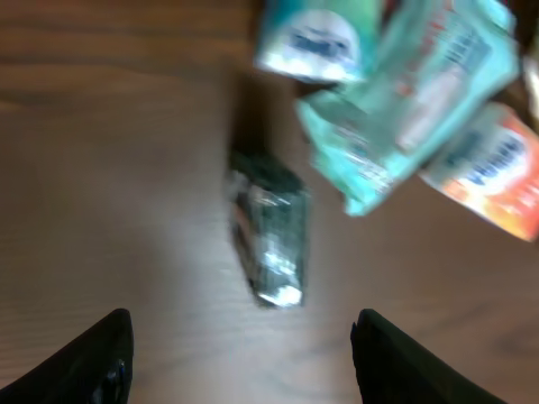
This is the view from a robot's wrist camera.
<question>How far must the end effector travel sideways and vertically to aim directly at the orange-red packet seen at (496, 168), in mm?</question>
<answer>128 millimetres to the right, 8 millimetres up.</answer>
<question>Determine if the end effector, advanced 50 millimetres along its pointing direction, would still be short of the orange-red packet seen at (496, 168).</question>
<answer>Yes.</answer>
